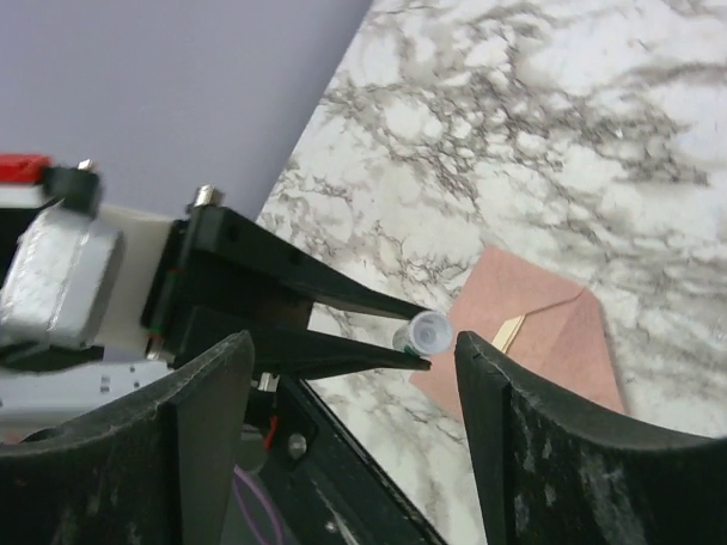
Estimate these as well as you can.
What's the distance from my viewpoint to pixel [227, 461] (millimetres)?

120mm

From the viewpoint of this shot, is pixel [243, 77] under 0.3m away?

nope

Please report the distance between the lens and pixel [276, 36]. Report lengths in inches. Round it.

28in

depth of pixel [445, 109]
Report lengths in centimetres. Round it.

57cm

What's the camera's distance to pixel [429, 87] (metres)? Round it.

0.59m

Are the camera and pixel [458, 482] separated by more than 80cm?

nope

